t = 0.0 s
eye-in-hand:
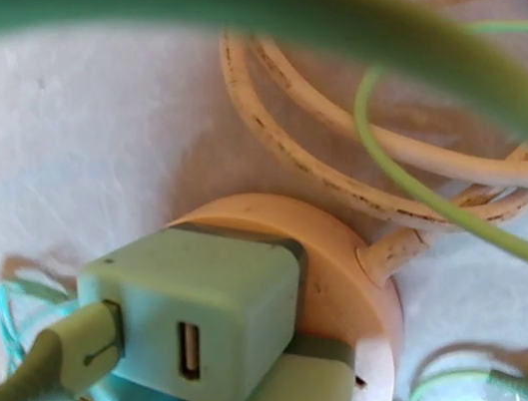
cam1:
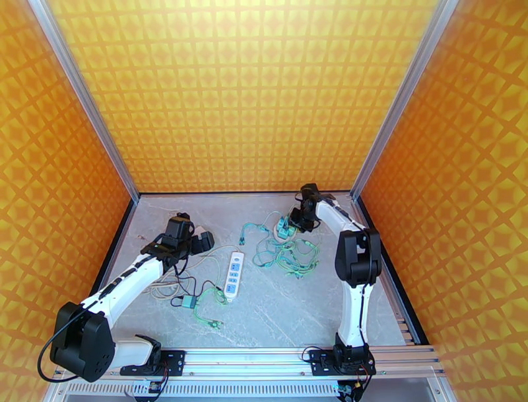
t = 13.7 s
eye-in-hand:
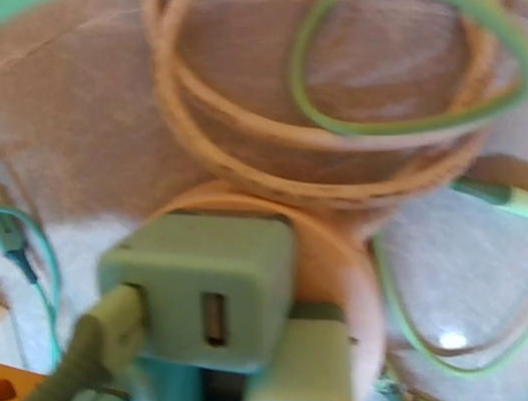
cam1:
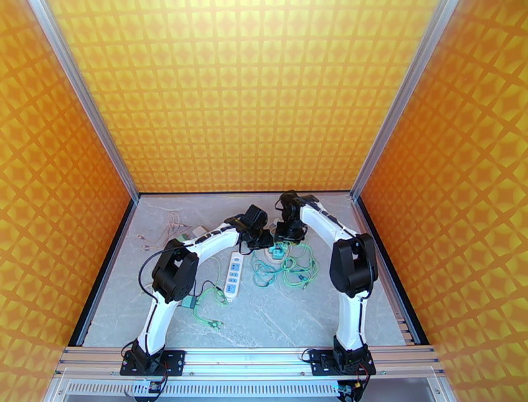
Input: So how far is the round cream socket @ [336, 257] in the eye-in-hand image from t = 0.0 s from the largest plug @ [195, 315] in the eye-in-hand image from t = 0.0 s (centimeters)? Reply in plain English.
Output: Measured in 3D, the distance from the round cream socket @ [336, 257] in the eye-in-hand image from t = 0.0 s to the largest plug @ [195, 315] in the eye-in-hand image from t = 0.0 s is 4.7 cm.
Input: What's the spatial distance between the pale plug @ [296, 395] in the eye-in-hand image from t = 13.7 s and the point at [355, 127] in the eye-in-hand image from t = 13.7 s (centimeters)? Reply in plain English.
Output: As the crow flies, the pale plug @ [296, 395] in the eye-in-hand image from t = 13.7 s to the point at [355, 127] in the eye-in-hand image from t = 13.7 s is 8.4 cm.
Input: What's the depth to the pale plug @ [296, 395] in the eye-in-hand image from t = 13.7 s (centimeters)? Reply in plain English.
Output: Judging by eye, the pale plug @ [296, 395] in the eye-in-hand image from t = 13.7 s is 8.4 cm from the camera.
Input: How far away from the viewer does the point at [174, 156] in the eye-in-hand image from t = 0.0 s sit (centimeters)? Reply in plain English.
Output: The point at [174, 156] in the eye-in-hand image from t = 0.0 s appears at a camera distance of 15.6 cm.
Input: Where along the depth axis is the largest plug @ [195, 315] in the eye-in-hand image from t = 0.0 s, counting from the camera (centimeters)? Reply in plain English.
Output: The photo places the largest plug @ [195, 315] in the eye-in-hand image from t = 0.0 s at a depth of 7.1 cm.
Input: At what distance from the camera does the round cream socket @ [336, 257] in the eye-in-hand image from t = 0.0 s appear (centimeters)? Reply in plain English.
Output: The camera sees the round cream socket @ [336, 257] in the eye-in-hand image from t = 0.0 s at a depth of 10.6 cm.
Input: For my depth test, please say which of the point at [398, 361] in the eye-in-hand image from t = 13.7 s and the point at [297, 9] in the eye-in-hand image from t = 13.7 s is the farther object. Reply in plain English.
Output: Of the two, the point at [398, 361] in the eye-in-hand image from t = 13.7 s and the point at [297, 9] in the eye-in-hand image from t = 13.7 s, the farther is the point at [398, 361] in the eye-in-hand image from t = 13.7 s.
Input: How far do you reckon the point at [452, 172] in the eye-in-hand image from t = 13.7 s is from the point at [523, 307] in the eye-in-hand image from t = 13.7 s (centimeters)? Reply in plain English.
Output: The Euclidean distance from the point at [452, 172] in the eye-in-hand image from t = 13.7 s to the point at [523, 307] in the eye-in-hand image from t = 13.7 s measures 7.0 cm.
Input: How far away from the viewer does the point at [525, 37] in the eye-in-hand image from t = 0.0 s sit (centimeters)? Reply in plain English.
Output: The distance from the camera to the point at [525, 37] in the eye-in-hand image from t = 0.0 s is 10.2 cm.
